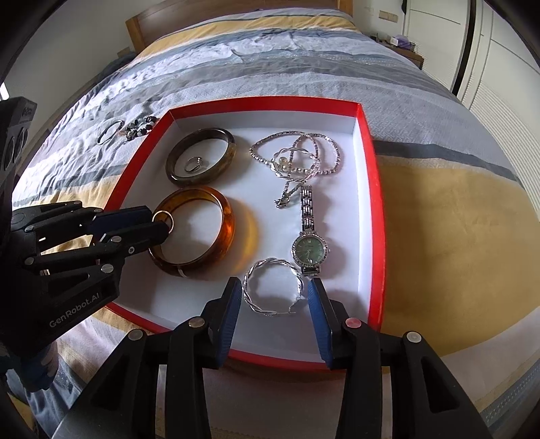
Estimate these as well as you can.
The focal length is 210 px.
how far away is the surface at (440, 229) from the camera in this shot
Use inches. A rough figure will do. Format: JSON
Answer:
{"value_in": 5}
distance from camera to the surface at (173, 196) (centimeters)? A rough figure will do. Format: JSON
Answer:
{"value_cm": 16}
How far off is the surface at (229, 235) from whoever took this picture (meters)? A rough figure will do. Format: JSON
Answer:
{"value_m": 0.14}
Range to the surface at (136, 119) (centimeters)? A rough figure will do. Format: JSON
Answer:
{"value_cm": 27}
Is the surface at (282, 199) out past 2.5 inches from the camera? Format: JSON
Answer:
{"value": true}
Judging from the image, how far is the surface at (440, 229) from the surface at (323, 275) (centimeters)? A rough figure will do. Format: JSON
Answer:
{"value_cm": 10}
